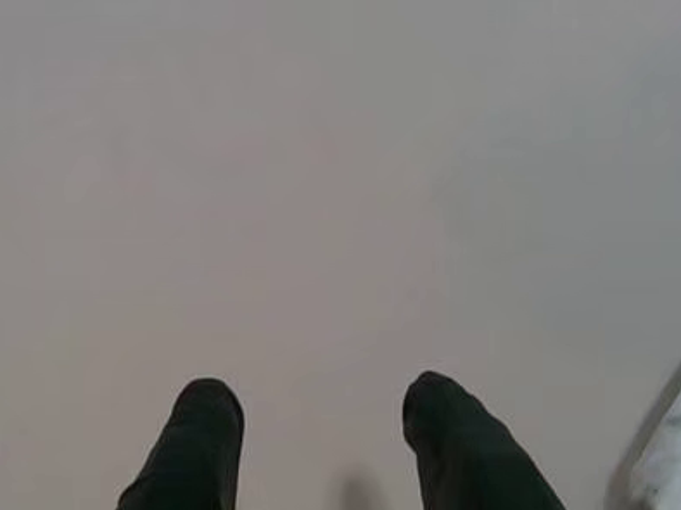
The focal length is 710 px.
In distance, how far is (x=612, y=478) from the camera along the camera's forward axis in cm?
17.1

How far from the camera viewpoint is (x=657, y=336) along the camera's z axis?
186 mm

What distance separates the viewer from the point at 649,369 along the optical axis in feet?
0.598

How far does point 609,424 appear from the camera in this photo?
177 millimetres

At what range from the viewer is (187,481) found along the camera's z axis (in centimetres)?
7.2

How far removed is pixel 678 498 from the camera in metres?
0.164

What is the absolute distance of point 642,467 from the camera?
171mm

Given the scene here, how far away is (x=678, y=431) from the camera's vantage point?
17.2cm
